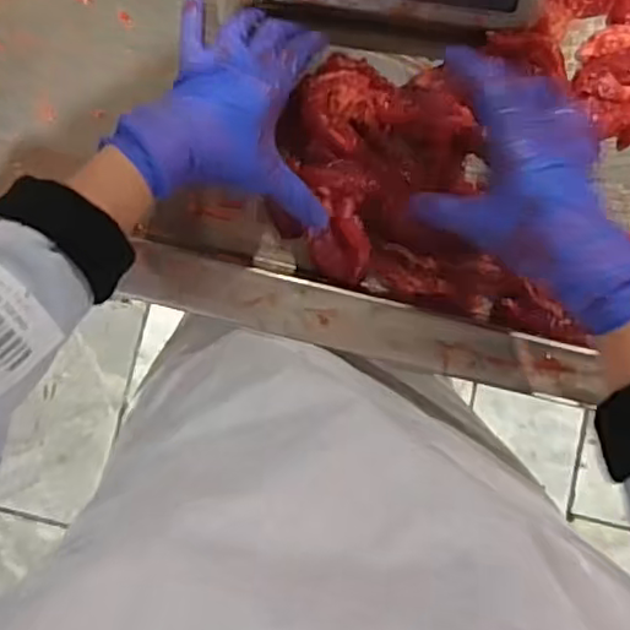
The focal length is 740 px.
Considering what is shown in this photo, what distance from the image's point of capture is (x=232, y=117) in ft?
1.44

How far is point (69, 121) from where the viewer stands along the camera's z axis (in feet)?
1.76

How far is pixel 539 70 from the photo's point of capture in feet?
1.71

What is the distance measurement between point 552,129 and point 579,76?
0.446ft

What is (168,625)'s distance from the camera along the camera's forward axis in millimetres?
204

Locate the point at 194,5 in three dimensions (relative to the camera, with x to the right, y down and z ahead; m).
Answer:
(-0.085, -0.218, 0.488)

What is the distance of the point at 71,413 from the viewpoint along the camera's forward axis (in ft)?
4.67

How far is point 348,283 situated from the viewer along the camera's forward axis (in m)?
0.53

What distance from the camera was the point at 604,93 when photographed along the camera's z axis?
21.02 inches

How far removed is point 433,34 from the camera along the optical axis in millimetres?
526

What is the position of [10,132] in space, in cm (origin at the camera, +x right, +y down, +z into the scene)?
(-22.8, -13.8, 53.7)

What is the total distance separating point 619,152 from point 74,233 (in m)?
0.40

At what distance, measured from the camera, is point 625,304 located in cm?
39.5

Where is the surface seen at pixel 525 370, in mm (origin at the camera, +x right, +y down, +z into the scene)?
(141, 32, 521)
